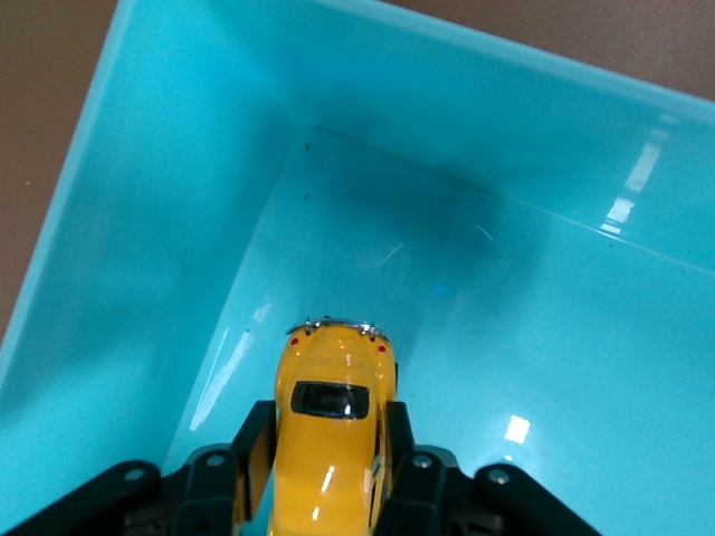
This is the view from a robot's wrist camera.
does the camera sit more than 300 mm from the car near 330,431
No
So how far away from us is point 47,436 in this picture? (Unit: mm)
About 136 mm
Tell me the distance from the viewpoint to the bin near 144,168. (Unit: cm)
About 13.0 cm
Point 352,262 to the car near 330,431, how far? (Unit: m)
About 0.084 m
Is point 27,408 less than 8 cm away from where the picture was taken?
No
